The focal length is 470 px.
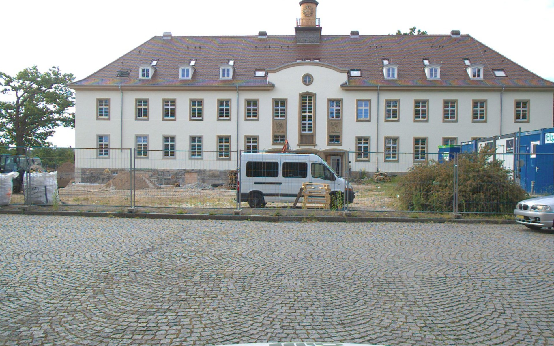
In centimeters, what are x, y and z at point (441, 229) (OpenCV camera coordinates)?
(414, 146, 1209)

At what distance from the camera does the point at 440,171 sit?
56.7 ft

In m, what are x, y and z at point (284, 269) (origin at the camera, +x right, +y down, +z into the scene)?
(0.05, 1.47, 7.24)

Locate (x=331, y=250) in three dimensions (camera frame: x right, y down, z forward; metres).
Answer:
(0.95, 1.44, 8.75)

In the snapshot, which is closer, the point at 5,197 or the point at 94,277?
the point at 94,277

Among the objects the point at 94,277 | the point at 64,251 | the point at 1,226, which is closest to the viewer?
the point at 94,277

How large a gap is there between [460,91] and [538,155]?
99.9 feet

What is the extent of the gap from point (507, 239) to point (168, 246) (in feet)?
23.3

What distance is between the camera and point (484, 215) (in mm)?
15068

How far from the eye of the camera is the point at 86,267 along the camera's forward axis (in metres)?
7.07

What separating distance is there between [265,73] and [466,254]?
44486 millimetres

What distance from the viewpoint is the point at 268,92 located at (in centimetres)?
4928

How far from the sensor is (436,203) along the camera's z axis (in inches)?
625

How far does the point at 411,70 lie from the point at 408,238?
43.5m

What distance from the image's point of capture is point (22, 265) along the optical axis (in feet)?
23.5

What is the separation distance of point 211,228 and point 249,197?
30.1 ft

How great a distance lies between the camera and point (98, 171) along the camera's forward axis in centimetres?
5037

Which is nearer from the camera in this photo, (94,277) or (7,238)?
(94,277)

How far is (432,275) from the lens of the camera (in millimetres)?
6637

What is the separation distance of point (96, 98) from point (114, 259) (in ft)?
154

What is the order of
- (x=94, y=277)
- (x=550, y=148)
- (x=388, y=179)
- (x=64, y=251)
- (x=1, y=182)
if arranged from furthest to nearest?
1. (x=388, y=179)
2. (x=550, y=148)
3. (x=1, y=182)
4. (x=64, y=251)
5. (x=94, y=277)

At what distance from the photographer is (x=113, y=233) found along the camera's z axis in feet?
34.7

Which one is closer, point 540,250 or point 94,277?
point 94,277
